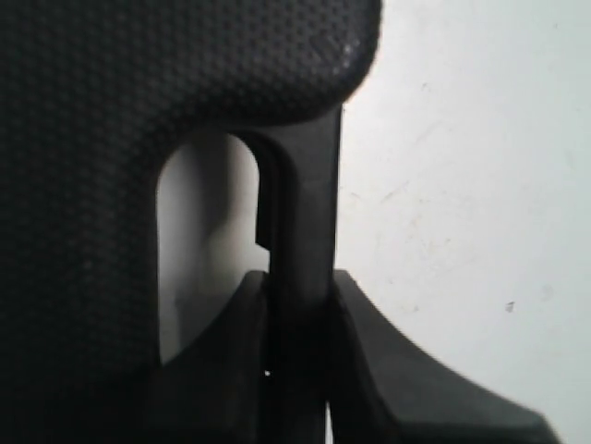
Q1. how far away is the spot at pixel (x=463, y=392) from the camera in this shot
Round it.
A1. 6 cm.

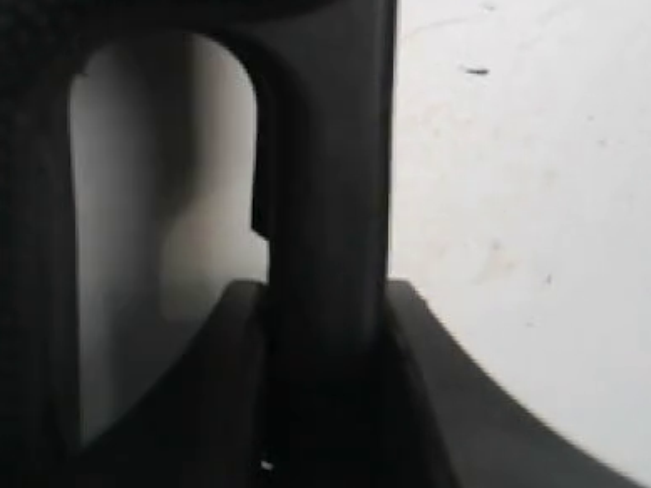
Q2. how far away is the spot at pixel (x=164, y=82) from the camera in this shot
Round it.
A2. 13 cm.

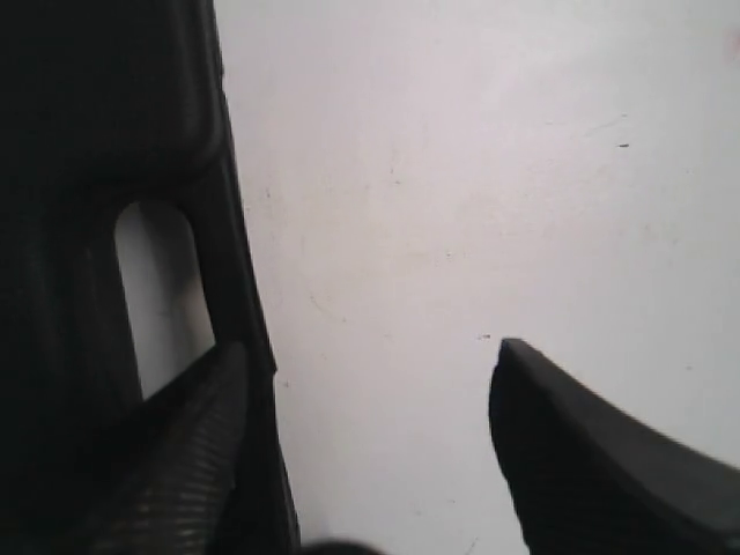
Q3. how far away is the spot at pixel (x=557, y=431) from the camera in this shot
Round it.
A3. 9 cm.

